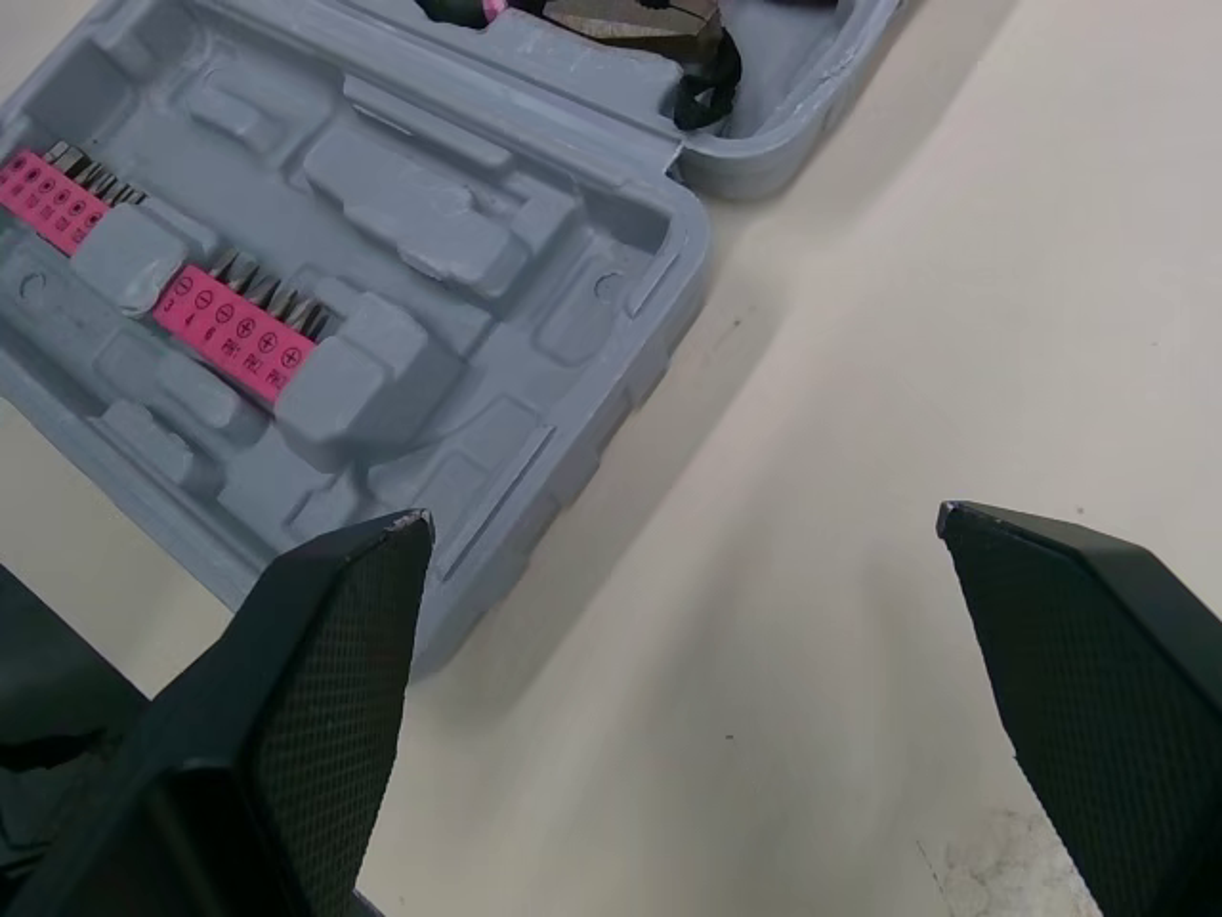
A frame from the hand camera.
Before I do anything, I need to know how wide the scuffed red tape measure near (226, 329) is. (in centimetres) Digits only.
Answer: 1.6
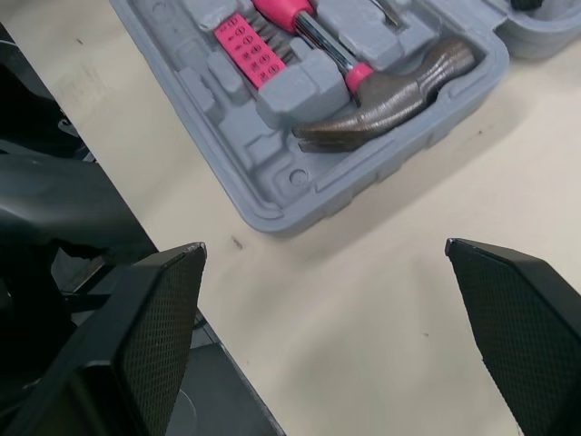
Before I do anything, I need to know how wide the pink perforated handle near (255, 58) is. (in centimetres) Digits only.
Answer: 1.6
